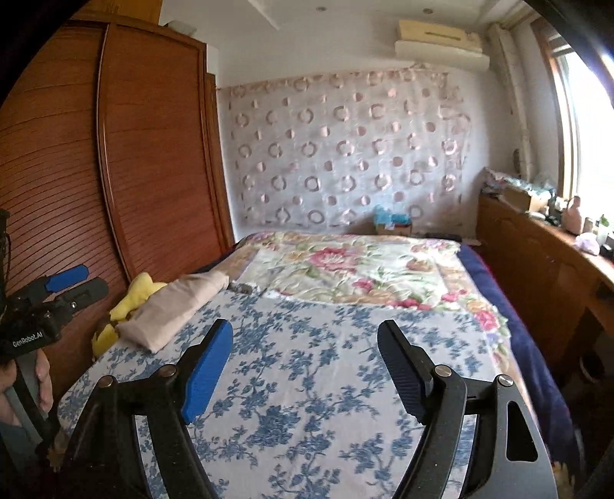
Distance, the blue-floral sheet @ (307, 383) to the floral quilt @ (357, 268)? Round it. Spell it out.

eighty-eight centimetres

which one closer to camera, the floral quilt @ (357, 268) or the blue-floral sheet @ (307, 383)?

the blue-floral sheet

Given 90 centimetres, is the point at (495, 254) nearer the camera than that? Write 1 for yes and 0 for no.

0

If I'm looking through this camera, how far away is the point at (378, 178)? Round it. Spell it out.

one hundred eighty-six centimetres

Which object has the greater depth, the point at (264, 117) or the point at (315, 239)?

the point at (264, 117)

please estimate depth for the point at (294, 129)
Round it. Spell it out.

one hundred eighty-two centimetres

